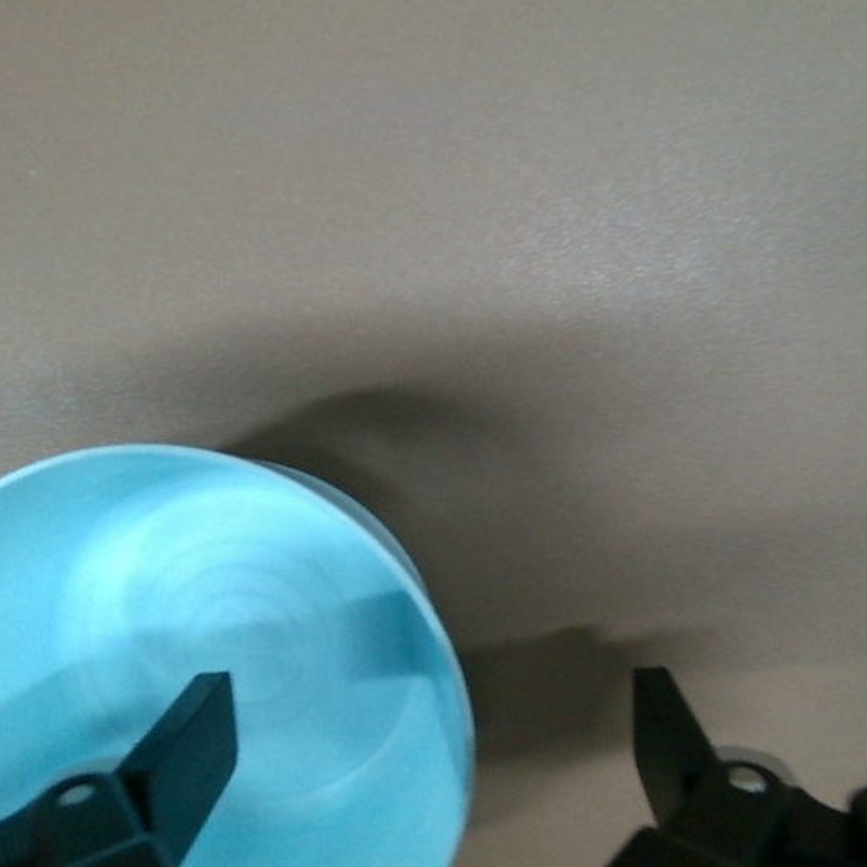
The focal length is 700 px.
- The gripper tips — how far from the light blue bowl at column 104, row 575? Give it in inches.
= 3.5
